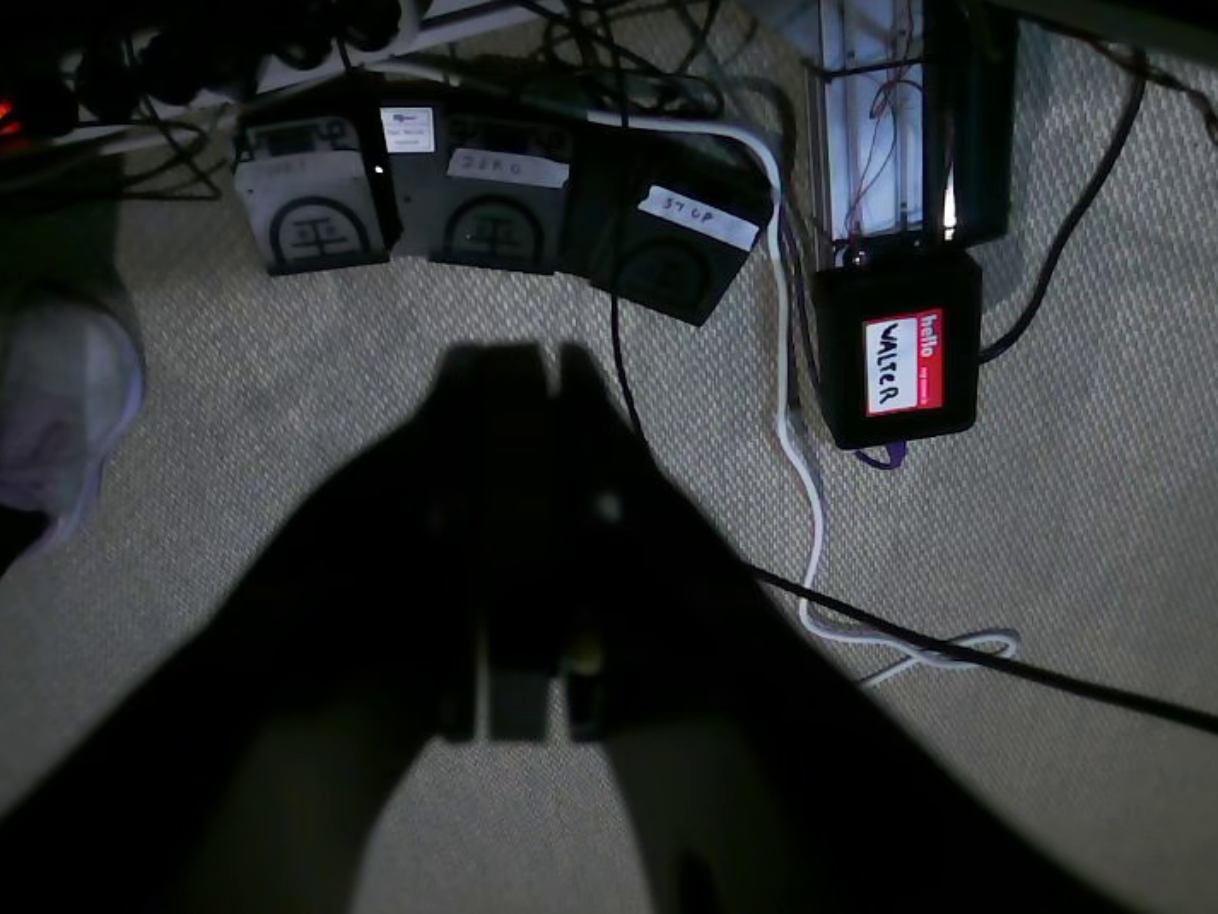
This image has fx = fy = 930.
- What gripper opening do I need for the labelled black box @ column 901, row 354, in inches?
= 4.3
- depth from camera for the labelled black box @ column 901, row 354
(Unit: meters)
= 0.661
